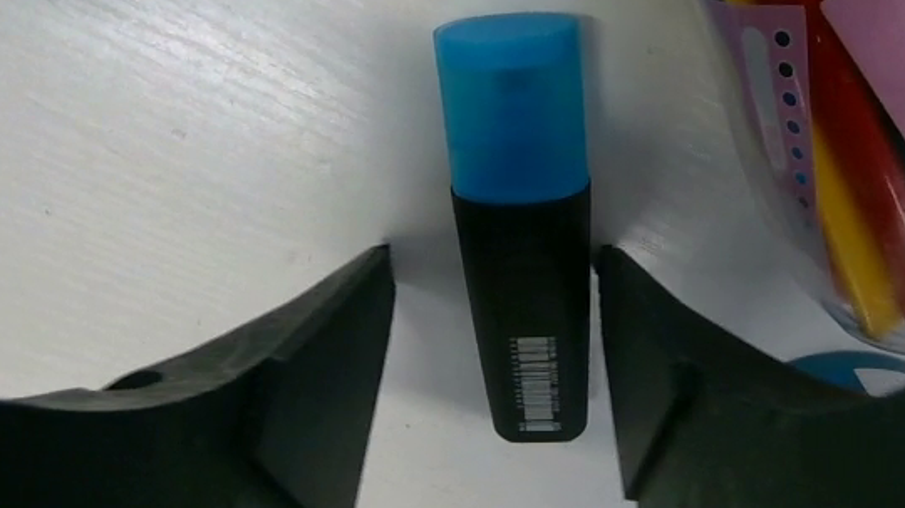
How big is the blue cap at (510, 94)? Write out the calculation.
Physical size: about 3.4 cm
Edge pixels: (506, 16), (516, 203)
Apparent size = sqrt((516 - 506)^2 + (203 - 16)^2) = 187 px
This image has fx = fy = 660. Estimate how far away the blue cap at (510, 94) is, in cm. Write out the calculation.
Distance = focal length * physical size / apparent size = 660 * 3.4 / 187 = 12.0 cm
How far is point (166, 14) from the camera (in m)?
0.12
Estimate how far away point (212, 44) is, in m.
0.12
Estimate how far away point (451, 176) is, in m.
0.13
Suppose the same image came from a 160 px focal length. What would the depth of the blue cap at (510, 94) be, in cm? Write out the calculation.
Distance = focal length * physical size / apparent size = 160 * 3.4 / 187 = 2.9 cm
